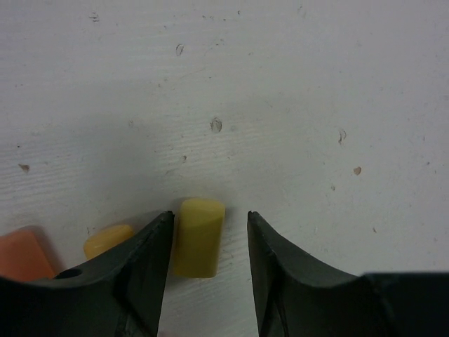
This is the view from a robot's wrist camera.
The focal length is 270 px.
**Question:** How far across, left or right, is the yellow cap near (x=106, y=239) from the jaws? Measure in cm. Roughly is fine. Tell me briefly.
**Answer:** 5 centimetres left.

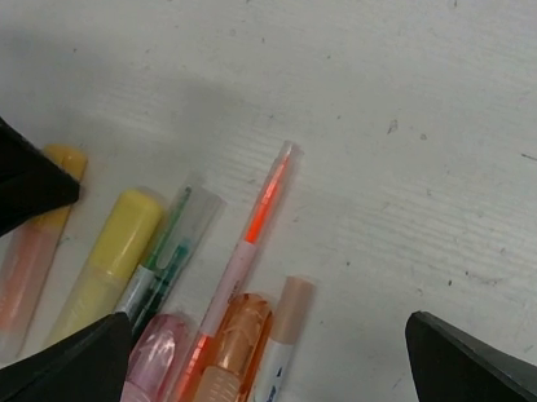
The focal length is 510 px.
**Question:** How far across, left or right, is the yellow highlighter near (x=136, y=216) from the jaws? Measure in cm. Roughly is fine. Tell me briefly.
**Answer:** 6 centimetres left.

